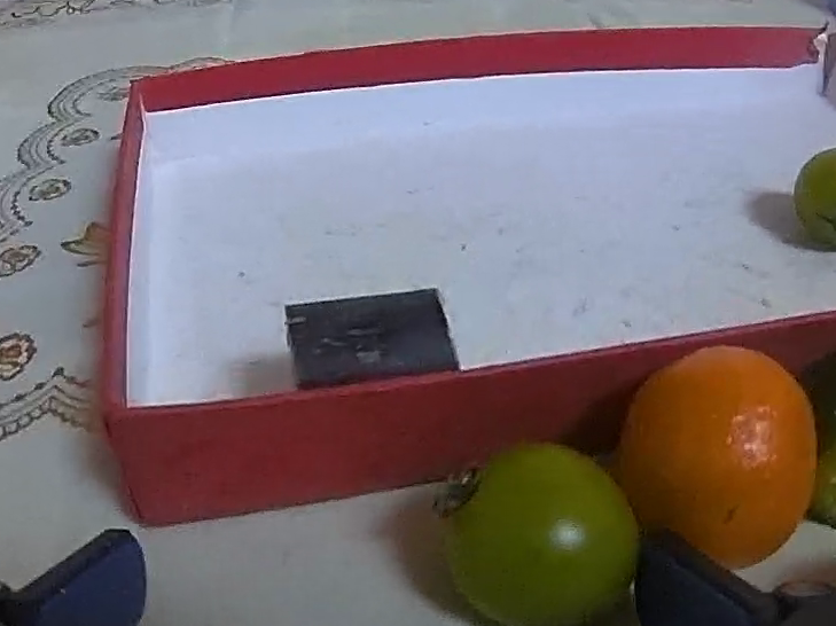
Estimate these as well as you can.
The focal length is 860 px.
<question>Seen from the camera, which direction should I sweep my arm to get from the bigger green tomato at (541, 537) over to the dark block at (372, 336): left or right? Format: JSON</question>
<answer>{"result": "left"}</answer>
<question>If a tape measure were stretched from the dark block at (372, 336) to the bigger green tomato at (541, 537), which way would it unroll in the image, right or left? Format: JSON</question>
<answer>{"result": "right"}</answer>
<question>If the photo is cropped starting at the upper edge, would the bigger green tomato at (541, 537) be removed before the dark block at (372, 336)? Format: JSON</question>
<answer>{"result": "no"}</answer>
